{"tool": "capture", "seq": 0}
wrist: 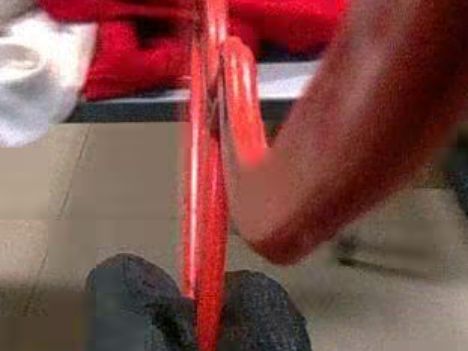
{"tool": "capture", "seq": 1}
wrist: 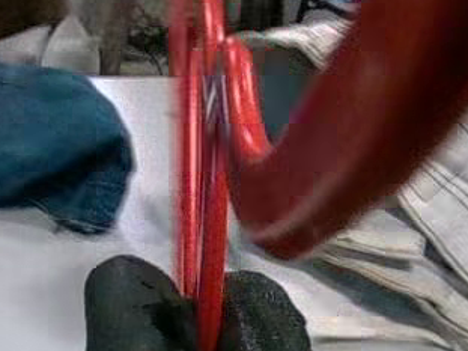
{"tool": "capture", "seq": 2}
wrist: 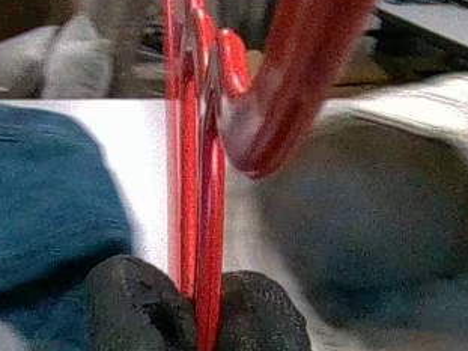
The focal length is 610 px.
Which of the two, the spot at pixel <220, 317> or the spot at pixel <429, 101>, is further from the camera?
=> The spot at pixel <429, 101> is the more distant one.
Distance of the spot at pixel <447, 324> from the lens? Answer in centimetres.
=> Roughly 25.3 centimeters.
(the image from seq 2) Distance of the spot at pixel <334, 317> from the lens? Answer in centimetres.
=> Around 27.2 centimeters.
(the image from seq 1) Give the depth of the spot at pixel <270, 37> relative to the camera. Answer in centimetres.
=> I'd estimate 34.8 centimeters.
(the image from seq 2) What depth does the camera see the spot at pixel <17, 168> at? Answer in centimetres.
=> It's 33.8 centimeters away.
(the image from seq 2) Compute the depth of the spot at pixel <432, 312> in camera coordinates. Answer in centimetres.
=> The depth is 26.5 centimeters.
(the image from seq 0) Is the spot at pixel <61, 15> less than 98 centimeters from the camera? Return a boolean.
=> true
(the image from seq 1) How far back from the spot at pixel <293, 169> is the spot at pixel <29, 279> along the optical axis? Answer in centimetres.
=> The spot at pixel <29, 279> is 29.6 centimeters farther back.
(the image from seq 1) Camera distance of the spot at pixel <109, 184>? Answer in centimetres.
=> It's 41.8 centimeters away.
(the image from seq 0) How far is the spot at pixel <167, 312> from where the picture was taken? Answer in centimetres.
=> I'd say 7.4 centimeters.
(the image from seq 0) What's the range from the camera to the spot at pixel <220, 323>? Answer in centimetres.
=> Its depth is about 7.8 centimeters.
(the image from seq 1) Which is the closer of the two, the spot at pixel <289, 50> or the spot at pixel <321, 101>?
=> The spot at pixel <321, 101> sits closer.
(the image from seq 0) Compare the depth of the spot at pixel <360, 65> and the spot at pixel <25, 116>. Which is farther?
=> That's the spot at pixel <25, 116>.
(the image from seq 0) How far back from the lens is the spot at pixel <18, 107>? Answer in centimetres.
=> Somewhere near 36.5 centimeters.
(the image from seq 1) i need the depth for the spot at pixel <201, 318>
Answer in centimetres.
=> Depth: 7.8 centimeters.
